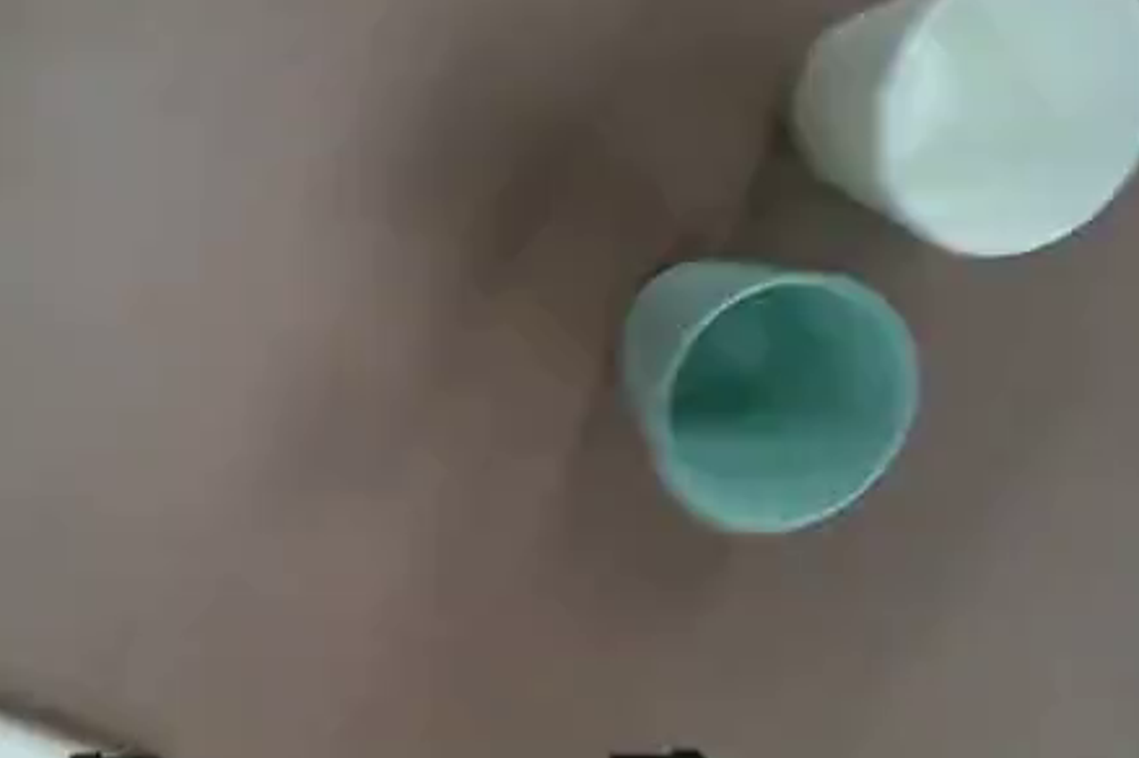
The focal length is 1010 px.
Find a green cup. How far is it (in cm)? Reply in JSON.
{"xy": [769, 377], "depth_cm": 34.8}
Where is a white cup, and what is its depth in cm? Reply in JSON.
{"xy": [982, 110], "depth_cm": 30.5}
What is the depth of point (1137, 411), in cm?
39.6
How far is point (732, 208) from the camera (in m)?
0.348
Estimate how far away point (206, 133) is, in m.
0.320
